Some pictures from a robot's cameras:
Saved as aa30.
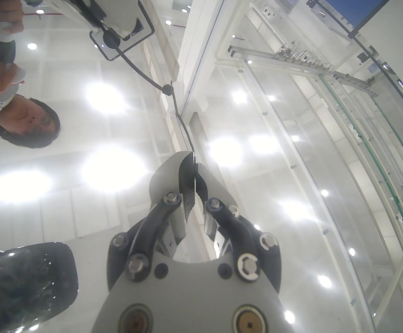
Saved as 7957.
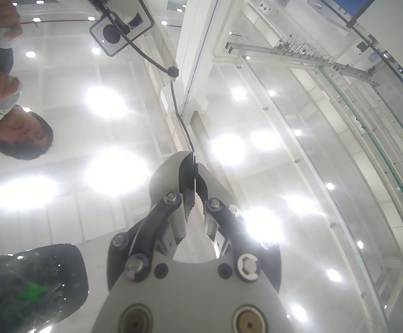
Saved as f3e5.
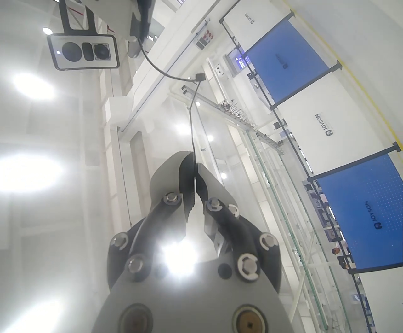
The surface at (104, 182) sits 4.66 metres from the camera.
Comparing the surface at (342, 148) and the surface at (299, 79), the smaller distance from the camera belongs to the surface at (342, 148).
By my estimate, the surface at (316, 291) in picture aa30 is 3.33 metres from the camera.
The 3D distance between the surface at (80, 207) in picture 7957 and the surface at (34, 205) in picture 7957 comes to 1.01 metres.
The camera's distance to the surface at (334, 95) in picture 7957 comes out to 4.59 metres.
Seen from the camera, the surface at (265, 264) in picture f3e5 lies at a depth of 0.06 metres.
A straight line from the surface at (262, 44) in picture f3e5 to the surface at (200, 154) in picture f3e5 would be 3.07 metres long.
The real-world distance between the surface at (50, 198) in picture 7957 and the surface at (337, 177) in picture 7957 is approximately 7.46 metres.
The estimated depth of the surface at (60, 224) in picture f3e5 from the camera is 3.27 metres.
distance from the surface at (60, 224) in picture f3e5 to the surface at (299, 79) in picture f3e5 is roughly 5.67 metres
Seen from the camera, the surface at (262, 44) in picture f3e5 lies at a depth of 2.83 metres.
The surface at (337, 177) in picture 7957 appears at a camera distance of 3.82 metres.
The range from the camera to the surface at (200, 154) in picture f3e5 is 4.80 metres.
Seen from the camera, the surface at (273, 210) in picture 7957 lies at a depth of 3.98 metres.
